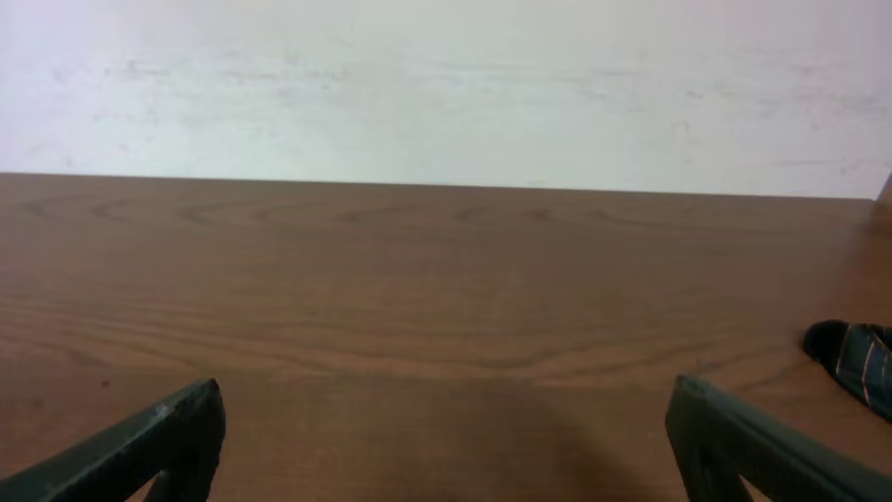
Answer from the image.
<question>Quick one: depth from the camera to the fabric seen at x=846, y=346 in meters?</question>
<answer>0.322 m</answer>
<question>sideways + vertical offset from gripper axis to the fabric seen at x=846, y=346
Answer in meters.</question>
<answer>right by 0.290 m; down by 0.126 m</answer>
